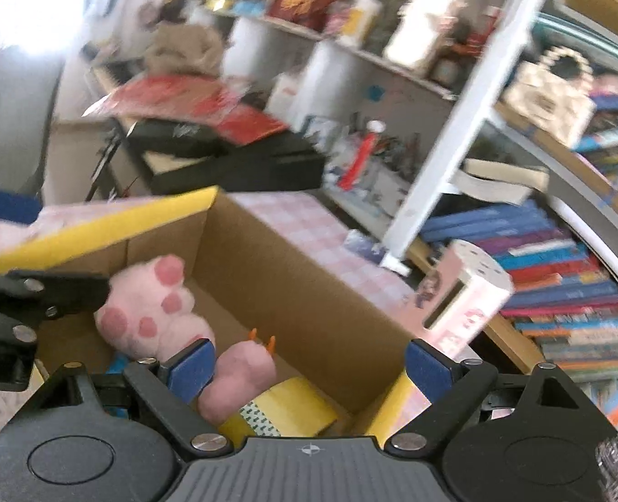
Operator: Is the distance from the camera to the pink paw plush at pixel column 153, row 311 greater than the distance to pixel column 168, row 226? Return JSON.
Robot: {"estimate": false}
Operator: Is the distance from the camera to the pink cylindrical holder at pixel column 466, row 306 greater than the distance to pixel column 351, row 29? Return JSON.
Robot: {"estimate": false}
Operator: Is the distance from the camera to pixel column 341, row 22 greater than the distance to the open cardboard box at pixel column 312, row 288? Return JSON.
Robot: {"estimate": true}
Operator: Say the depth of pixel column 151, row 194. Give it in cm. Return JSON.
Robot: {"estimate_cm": 50.3}
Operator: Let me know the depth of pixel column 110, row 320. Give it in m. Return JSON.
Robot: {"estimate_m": 0.204}
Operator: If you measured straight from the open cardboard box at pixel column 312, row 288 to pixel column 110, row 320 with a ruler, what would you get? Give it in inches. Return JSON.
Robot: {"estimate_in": 6.3}
